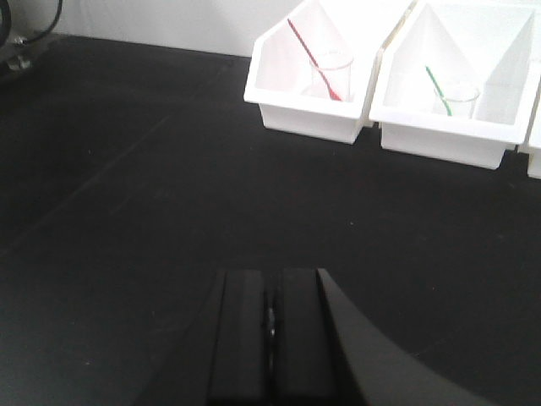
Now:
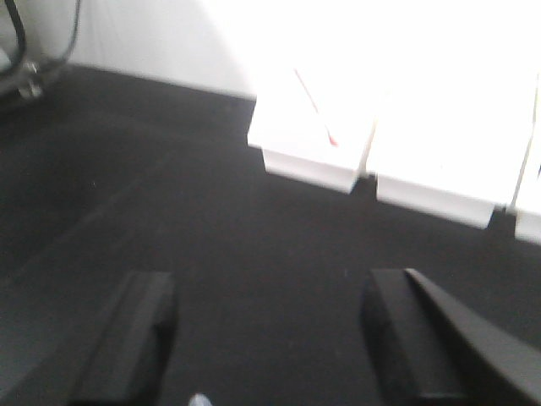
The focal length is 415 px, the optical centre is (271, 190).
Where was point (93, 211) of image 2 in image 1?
[89, 178]
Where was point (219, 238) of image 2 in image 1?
[219, 196]
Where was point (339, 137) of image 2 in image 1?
[339, 88]
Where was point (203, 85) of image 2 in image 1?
[196, 46]
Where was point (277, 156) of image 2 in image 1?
[276, 111]
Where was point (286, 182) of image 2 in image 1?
[287, 137]
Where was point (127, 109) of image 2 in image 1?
[119, 76]
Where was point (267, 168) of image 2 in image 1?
[266, 124]
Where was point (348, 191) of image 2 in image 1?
[351, 141]
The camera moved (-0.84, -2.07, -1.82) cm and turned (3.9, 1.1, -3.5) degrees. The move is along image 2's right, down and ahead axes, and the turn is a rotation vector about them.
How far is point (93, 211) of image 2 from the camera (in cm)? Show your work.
Match in image 1: (89, 178)
Lens distortion: small
Corrected for the turn = (89, 178) rotated by (-3.9, -1.1, 3.5) degrees = (80, 195)
Parallax in y = 195 - 211 = -16 px
Pixels from centre = 195 - 190 = 5 px
Depth = (focal length * move down - pixels from centre * move ahead) / parallax = (415 * (-2.07) - 5 * (-1.82)) / (-16) = (-859.05 - (-9.1)) / (-16) = -849.95 / (-16) = 53.1 cm
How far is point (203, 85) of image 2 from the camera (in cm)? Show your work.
Match in image 1: (196, 46)
Lens distortion: small
Corrected for the turn = (196, 46) rotated by (-3.9, -1.1, 3.5) degrees = (197, 72)
Parallax in y = 72 - 85 = -13 px
Pixels from centre = 72 - 190 = -118 px
Depth = (focal length * move down - pixels from centre * move ahead) / parallax = (415 * (-2.07) - (-118) * (-1.82)) / (-13) = (-859.05 - 214.76) / (-13) = -1073.81 / (-13) = 82.6 cm
